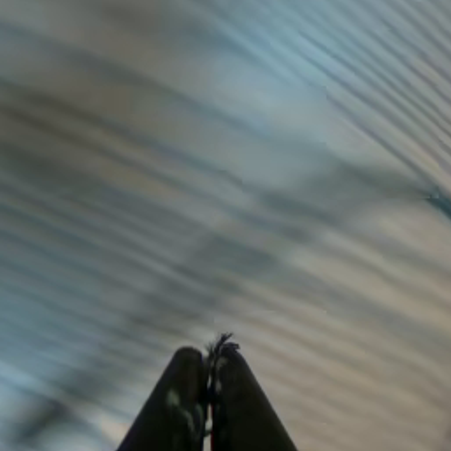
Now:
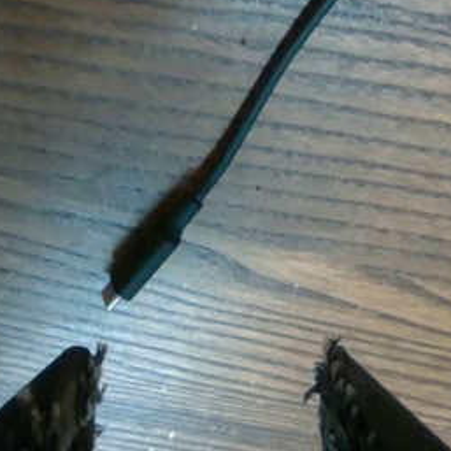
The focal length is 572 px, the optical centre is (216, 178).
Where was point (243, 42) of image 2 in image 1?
[185, 271]
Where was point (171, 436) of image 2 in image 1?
out of view
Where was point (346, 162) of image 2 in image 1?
hidden
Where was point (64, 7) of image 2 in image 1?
[53, 205]
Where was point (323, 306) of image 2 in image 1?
out of view
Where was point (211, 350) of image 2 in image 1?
out of view
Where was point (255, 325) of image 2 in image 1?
out of view
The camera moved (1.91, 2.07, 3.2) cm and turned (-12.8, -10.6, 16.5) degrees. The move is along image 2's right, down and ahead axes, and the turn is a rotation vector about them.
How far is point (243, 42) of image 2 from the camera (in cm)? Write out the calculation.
Same point in image 1: (185, 271)
Lens distortion: small
With the camera's turn undone = (185, 271) rotated by (12.8, 10.6, -16.5) degrees = (299, 134)
Parallax in y = 134 - 42 = 92 px
Pixels from centre = 134 - 178 = -44 px
Depth = (focal length × move down - pixels from centre × move ahead) / parallax = (572 × 2.07 - (-44) × 3.2) / 92 = (1184.04 - (-140.8)) / 92 = 1324.84 / 92 = 14.4 cm
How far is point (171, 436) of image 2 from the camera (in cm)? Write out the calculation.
Same point in image 1: out of view, so can't triangulate
Depth by eye ≈ 20.3 cm
